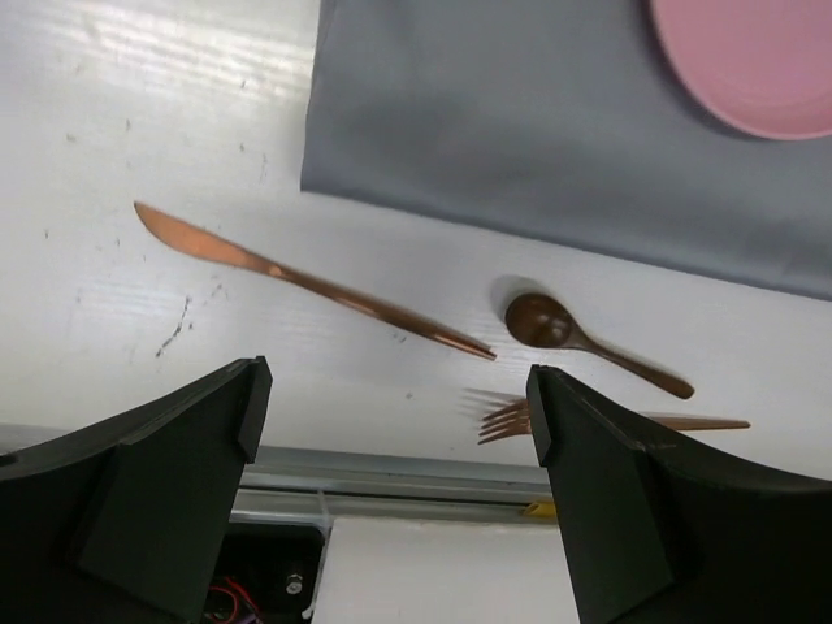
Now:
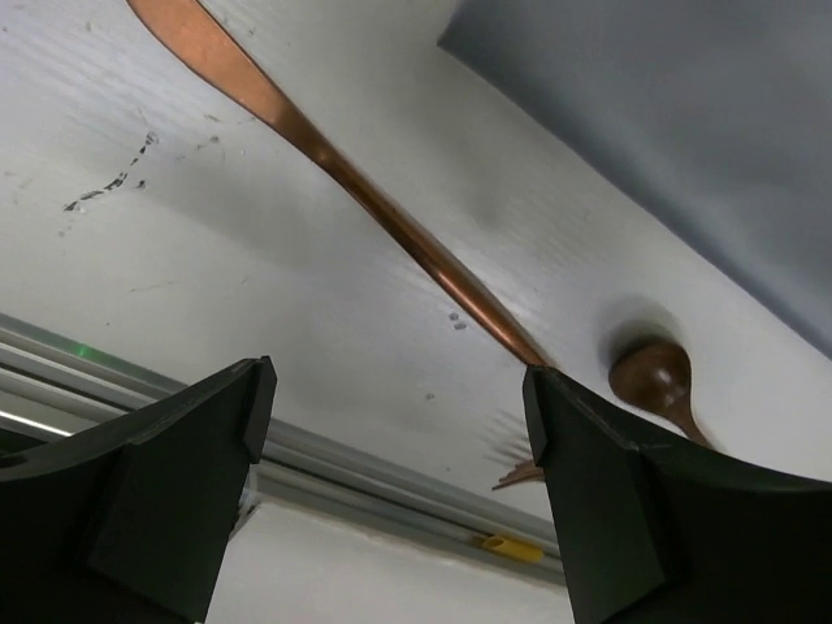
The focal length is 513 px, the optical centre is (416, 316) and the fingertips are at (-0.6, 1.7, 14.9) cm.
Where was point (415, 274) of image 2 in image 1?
[358, 318]
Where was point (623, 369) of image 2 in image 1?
[515, 324]
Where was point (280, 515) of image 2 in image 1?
[349, 526]
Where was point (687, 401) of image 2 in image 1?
[573, 328]
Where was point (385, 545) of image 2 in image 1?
[439, 530]
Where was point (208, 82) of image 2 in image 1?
[207, 260]
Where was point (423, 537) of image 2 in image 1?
[467, 517]
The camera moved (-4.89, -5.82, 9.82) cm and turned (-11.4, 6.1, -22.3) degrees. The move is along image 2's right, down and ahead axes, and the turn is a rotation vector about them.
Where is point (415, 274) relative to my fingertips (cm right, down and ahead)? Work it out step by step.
In image 1: (358, 318)
Lens distortion: small
Without the rotation = (358, 318) rotated by (11.4, -6.1, 22.3) degrees = (325, 182)
Disparity in y = 182 - 274 = -92 px
Pixels from centre = 182 - 316 = -134 px
Depth = (focal length * move down - pixels from centre * move ahead) / disparity = (513 * (-5.82) - (-134) * 9.82) / (-92) = (-2985.66 - (-1315.88)) / (-92) = -1669.78 / (-92) = 18.1 cm
Right of the camera = (x - centre x) * depth / focal length = (415 - 416) * 18.1 / 513 = 0.0 cm
Down from the camera = (y - centre y) * depth / focal length = (274 - 316) * 18.1 / 513 = -1.5 cm
From the fingertips = (right, down, depth) - fingertips = (0.0, -1.5, 18.1) - (-0.6, 1.7, 14.9) = (0.6, -3.2, 3.2) cm
Is that point where the fingertips would close? no
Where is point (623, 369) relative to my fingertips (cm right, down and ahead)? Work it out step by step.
In image 1: (515, 324)
Lens distortion: small
Without the rotation = (515, 324) rotated by (11.4, -6.1, 22.3) degrees = (470, 251)
Disparity in x = 470 - 623 = -153 px
Pixels from centre = 470 - 416 = 54 px
Depth = (focal length * move right - pixels from centre * move ahead) / disparity = (513 * (-4.89) - 54 * 9.82) / (-153) = (-2508.57 - 530.28) / (-153) = -3038.85 / (-153) = 19.9 cm
Right of the camera = (x - centre x) * depth / focal length = (623 - 416) * 19.9 / 513 = 8.0 cm
Down from the camera = (y - centre y) * depth / focal length = (369 - 316) * 19.9 / 513 = 2.1 cm
From the fingertips = (right, down, depth) - fingertips = (8.0, 2.1, 19.9) - (-0.6, 1.7, 14.9) = (8.6, 0.4, 5.0) cm
Is that point where the fingertips would close? no
